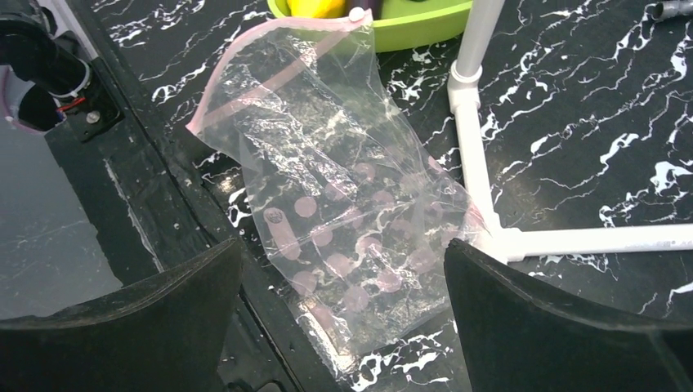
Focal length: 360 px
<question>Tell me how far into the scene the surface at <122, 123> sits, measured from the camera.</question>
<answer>about 498 mm</answer>
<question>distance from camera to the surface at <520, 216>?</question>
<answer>about 387 mm</answer>
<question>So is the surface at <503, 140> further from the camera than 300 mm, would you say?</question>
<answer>yes</answer>
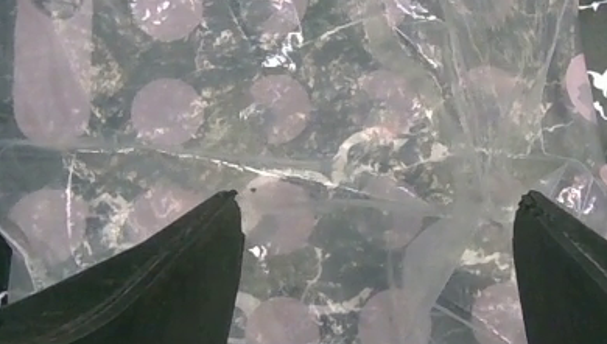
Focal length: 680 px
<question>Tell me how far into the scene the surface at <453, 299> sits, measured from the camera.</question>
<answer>about 252 mm</answer>
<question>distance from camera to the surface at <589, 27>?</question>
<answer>about 244 mm</answer>
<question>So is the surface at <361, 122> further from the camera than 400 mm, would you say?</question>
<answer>no</answer>
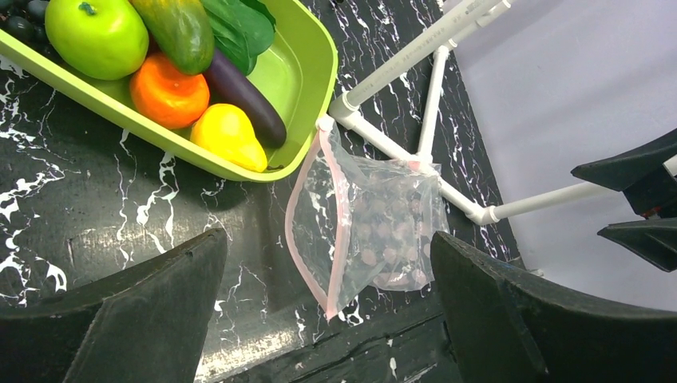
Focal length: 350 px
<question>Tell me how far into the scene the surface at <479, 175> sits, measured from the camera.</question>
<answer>about 781 mm</answer>
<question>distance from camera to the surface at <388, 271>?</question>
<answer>about 498 mm</answer>
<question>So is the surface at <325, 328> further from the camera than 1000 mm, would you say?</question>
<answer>no</answer>
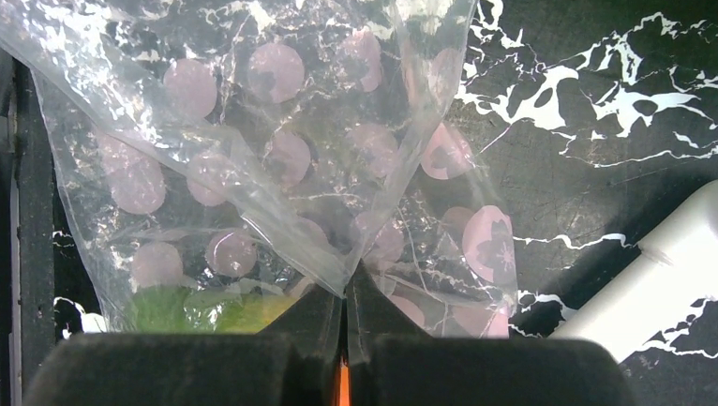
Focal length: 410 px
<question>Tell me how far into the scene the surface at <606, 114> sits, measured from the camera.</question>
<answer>about 181 mm</answer>
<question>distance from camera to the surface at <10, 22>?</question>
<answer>about 196 mm</answer>
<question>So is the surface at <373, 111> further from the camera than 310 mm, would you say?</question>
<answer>no</answer>
